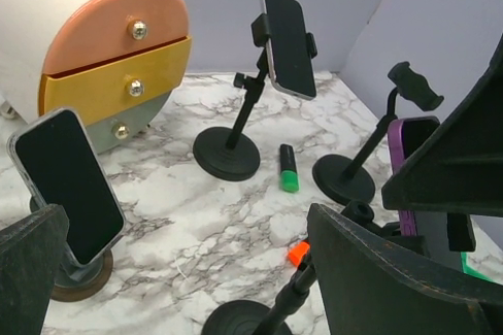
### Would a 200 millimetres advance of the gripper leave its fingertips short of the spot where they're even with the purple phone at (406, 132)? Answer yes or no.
No

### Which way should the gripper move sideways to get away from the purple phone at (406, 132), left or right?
Left

